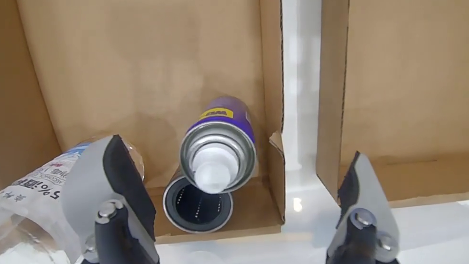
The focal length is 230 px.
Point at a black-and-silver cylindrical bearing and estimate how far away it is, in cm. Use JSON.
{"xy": [196, 208], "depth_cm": 17.3}
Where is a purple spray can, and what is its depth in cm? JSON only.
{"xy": [220, 145], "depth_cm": 11.3}
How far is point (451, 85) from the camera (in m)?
0.213
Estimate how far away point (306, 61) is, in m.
0.203
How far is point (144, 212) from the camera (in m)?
0.103
